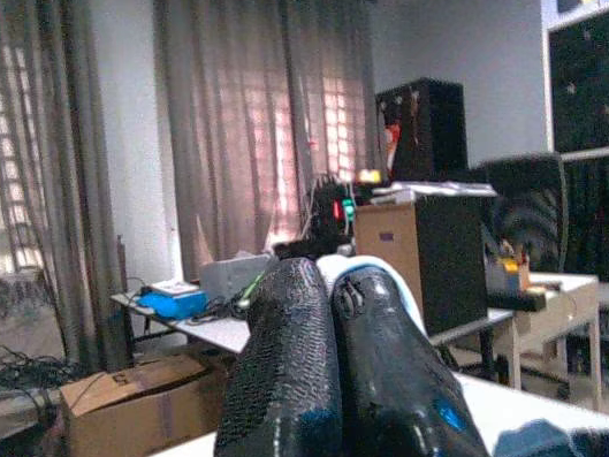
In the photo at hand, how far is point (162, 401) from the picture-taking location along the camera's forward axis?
127.6 cm

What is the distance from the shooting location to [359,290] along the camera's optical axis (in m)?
0.081

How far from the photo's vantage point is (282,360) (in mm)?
63

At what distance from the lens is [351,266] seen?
0.090 meters

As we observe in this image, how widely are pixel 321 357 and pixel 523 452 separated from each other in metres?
0.394

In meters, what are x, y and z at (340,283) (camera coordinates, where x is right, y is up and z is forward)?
(0.006, -0.010, 0.085)

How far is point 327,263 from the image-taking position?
9.6cm

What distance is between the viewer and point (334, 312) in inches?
3.18

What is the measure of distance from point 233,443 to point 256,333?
0.062ft

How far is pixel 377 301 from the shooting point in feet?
0.257

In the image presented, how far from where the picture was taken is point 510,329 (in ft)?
3.984

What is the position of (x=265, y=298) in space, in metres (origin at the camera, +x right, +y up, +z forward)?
(-0.007, -0.012, 0.079)

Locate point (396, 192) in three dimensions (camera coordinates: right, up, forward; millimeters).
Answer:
(228, 88, 1184)

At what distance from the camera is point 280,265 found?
9.3 centimetres
